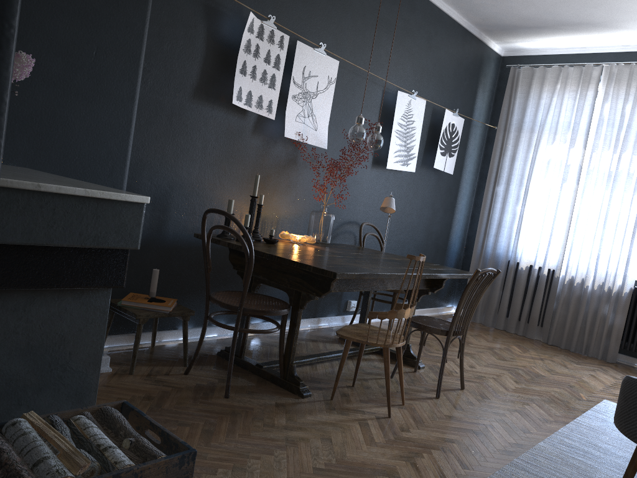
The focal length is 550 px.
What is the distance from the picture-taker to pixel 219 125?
3.47m

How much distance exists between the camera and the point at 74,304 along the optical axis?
167 cm

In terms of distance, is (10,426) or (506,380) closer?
(10,426)

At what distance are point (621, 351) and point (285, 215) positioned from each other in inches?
141

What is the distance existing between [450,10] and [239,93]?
2771 millimetres

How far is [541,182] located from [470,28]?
5.60 ft

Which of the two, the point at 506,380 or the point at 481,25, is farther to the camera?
the point at 481,25

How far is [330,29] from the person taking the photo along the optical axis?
405 centimetres

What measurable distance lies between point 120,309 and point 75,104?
1.06m

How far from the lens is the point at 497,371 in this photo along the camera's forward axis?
4135mm

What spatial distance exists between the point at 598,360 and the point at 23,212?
5154 millimetres

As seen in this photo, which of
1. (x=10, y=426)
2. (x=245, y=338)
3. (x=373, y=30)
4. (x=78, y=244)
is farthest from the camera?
(x=373, y=30)

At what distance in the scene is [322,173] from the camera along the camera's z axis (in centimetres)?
428

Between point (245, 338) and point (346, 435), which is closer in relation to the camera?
point (346, 435)

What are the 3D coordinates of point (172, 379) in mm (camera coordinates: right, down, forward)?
(-763, 684, 2872)

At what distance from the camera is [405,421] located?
284 centimetres

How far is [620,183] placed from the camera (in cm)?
517

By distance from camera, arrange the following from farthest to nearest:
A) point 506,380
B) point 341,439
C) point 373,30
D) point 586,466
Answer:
point 373,30
point 506,380
point 586,466
point 341,439

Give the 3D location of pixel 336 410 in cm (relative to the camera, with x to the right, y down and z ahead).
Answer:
(9, 83, 283)

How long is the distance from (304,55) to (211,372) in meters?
2.19

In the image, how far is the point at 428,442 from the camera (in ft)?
8.64

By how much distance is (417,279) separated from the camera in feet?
10.0

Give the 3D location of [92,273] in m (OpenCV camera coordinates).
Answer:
(-0.69, 0.08, 1.68)
